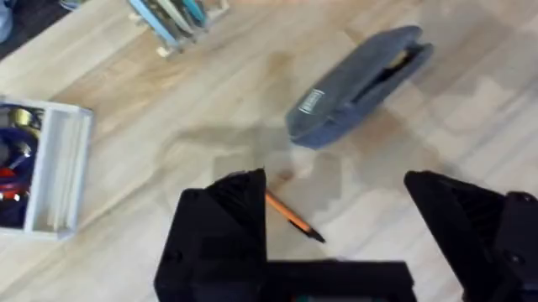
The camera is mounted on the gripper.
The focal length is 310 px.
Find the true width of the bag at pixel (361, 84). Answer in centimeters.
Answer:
8.4
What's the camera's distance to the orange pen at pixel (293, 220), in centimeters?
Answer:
46.4
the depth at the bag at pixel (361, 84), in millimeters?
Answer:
392
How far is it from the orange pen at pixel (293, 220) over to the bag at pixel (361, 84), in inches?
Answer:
8.6
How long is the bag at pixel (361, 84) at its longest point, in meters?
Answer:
0.227
